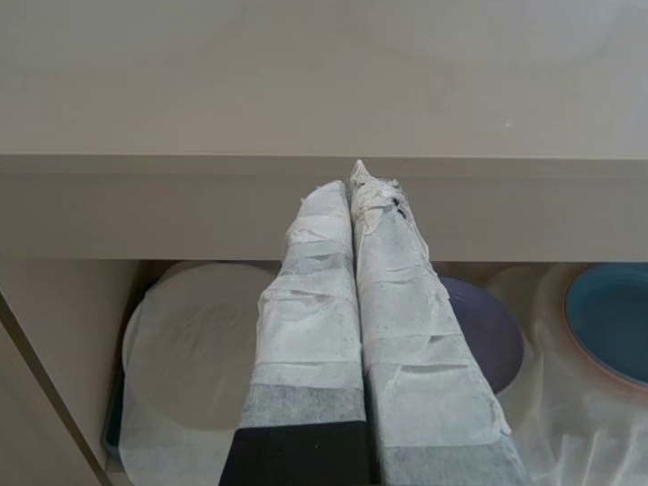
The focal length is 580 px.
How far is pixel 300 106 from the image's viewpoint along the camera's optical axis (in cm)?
35.8

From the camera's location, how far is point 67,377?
0.553 meters

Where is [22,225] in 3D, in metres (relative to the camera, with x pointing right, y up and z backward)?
(-0.194, 0.011, -0.363)

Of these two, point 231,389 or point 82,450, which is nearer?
point 82,450

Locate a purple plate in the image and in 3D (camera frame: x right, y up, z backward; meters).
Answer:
(489, 334), at (0.205, -0.113, -0.734)

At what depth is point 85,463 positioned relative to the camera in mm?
610

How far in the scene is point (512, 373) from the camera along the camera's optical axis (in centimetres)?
67.3

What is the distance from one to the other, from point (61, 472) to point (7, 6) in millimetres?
478

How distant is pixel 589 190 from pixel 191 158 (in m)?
0.239

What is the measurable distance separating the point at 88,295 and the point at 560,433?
1.805 ft

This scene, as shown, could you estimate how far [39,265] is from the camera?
1.568 ft

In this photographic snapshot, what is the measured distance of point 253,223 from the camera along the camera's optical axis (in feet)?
1.199

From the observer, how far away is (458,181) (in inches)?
13.54

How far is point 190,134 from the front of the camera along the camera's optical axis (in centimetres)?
33.4

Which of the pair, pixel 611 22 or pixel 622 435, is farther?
pixel 622 435

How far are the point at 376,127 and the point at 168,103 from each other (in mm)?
130

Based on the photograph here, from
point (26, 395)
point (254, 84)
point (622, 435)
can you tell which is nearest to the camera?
point (254, 84)

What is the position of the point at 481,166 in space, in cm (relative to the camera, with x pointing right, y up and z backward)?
(9.0, 4.4, -33.6)
